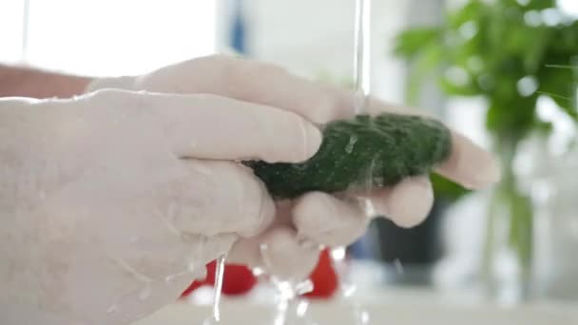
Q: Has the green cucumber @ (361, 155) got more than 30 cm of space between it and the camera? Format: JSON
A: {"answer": true}
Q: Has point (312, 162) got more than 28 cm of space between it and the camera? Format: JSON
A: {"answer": true}
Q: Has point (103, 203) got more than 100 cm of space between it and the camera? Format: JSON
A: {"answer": false}
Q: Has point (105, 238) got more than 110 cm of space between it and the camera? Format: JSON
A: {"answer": false}
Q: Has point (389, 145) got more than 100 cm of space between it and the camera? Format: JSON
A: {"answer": false}
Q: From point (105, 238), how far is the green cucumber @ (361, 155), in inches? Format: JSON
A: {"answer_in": 5.0}
